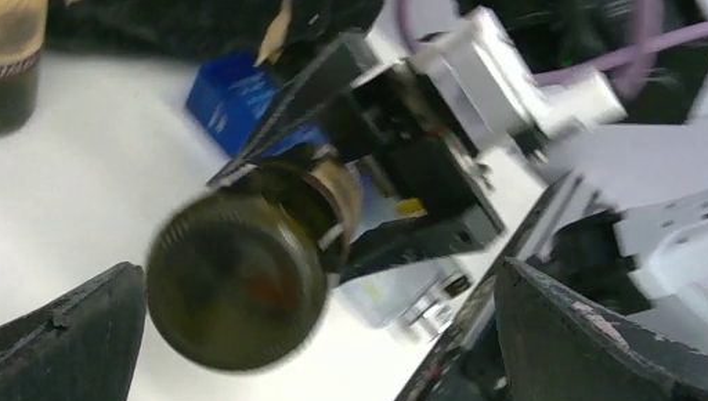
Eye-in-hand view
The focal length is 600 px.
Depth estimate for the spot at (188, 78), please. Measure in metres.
Estimated at 0.584 metres.
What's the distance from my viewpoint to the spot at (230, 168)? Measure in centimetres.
The depth is 31.4 centimetres.
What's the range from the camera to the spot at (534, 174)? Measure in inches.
30.8 inches.
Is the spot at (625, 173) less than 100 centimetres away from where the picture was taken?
Yes
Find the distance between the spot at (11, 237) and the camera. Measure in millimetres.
The camera is 413 millimetres from the spot at (11, 237).
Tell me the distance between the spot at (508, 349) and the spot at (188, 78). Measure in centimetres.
That's roughly 51.1 centimetres.
